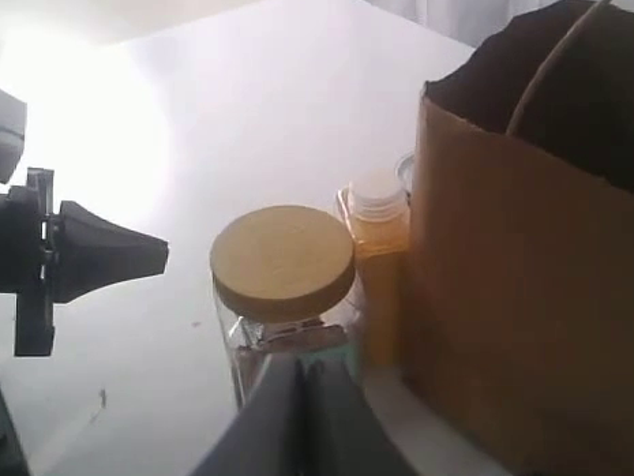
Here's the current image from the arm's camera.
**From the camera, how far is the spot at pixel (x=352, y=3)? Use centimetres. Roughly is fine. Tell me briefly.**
The spot at pixel (x=352, y=3) has a depth from the camera of 122 centimetres.

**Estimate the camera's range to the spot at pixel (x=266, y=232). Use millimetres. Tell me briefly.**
In camera coordinates, the spot at pixel (x=266, y=232) has a depth of 437 millimetres.

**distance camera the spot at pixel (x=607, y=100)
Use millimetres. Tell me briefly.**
Seen from the camera, the spot at pixel (x=607, y=100) lies at a depth of 437 millimetres.

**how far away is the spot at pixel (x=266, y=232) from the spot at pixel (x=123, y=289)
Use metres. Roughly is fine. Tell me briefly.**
Straight-line distance, the spot at pixel (x=123, y=289) to the spot at pixel (x=266, y=232): 0.28 metres.

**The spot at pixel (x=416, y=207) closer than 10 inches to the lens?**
No.

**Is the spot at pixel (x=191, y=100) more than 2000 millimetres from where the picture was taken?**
No.

